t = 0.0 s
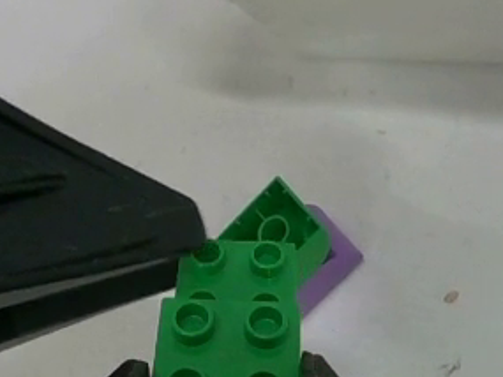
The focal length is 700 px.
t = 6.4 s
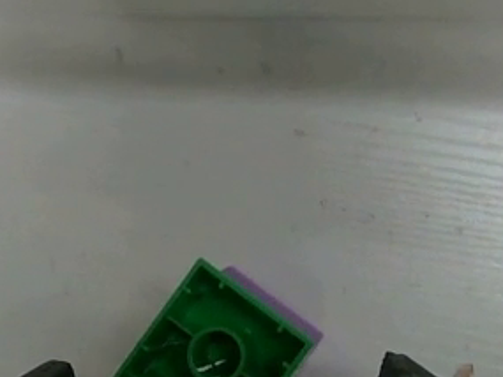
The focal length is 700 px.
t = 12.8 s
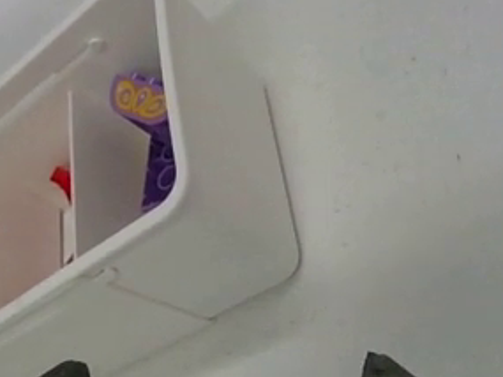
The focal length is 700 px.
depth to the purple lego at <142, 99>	0.353m
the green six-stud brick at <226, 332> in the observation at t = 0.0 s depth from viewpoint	0.152m
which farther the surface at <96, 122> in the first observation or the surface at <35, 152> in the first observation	the surface at <96, 122> in the first observation
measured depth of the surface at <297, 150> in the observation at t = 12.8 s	0.349m
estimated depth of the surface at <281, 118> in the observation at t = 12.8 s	0.364m
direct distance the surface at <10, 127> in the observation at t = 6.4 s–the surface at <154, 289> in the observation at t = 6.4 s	0.066m
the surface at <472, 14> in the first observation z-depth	0.250m
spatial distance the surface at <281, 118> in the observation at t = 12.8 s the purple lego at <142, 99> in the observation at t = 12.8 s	0.071m
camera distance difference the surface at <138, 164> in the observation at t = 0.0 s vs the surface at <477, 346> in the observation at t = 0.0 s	0.121m
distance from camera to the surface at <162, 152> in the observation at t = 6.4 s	0.202m
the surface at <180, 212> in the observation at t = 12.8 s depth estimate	0.248m
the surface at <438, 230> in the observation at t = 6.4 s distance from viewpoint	0.187m
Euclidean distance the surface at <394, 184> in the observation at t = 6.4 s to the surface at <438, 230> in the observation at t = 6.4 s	0.017m
